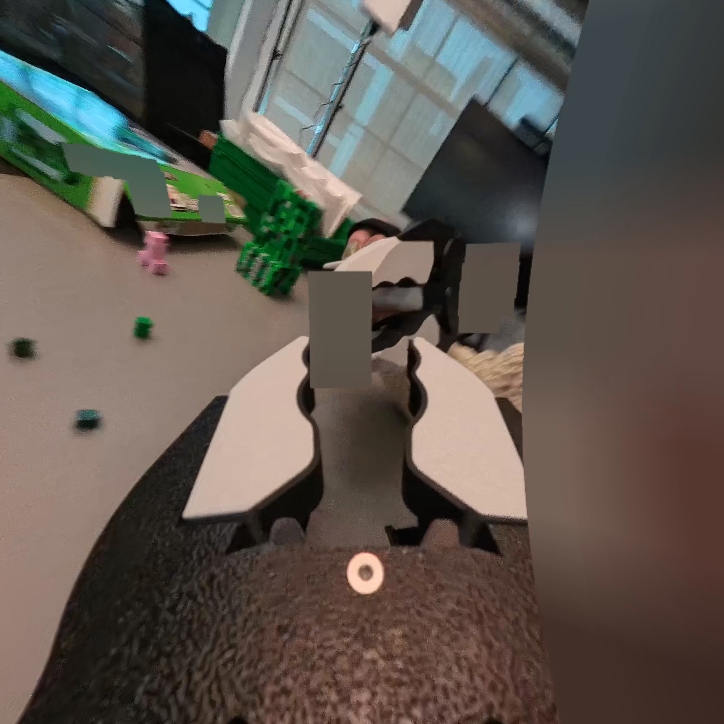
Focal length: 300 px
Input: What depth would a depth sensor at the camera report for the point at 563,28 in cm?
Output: 252.3
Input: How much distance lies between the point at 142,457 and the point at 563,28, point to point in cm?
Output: 409.2
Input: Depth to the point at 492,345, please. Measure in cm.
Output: 33.2
